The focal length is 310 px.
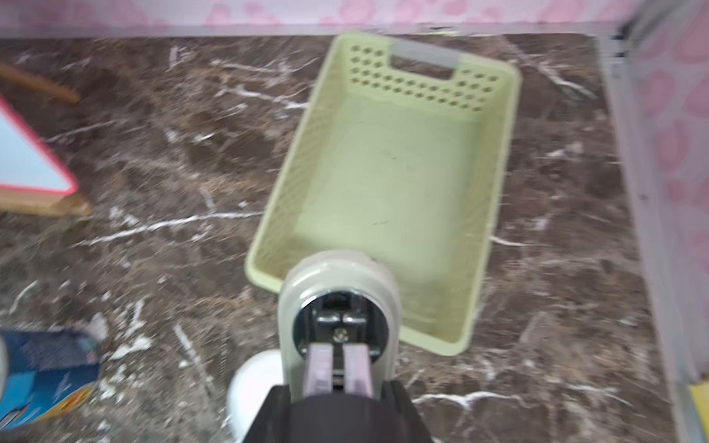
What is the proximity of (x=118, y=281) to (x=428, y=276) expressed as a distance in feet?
1.257

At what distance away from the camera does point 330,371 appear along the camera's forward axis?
0.265ft

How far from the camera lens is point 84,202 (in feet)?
1.266

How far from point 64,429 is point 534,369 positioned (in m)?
0.519

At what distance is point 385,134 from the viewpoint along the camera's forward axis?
16.92 inches

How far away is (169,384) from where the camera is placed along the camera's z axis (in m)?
0.335

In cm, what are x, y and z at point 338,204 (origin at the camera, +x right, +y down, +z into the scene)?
(-2.2, -2.0, 39.8)

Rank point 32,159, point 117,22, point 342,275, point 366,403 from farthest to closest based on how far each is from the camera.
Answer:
point 117,22, point 32,159, point 342,275, point 366,403

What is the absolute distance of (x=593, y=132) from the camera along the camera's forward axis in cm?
42.9

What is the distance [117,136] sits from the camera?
43.0cm

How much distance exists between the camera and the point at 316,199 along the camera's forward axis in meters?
0.399

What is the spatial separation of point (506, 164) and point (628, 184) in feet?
0.457

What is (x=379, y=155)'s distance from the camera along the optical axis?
420 millimetres

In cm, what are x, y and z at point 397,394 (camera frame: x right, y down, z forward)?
(1.2, 4.5, 8.7)

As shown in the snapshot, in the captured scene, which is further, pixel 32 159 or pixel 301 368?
pixel 32 159

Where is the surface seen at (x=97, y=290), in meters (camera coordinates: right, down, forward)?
(-0.323, 0.081, 0.364)

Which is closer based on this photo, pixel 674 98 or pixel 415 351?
pixel 415 351

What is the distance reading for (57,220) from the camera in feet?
1.284

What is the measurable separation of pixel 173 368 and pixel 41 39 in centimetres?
57.3

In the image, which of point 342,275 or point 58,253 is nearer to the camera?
point 342,275

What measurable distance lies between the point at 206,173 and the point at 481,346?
39.3 centimetres

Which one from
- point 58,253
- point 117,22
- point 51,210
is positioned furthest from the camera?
point 117,22

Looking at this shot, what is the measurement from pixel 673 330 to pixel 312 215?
1.393ft
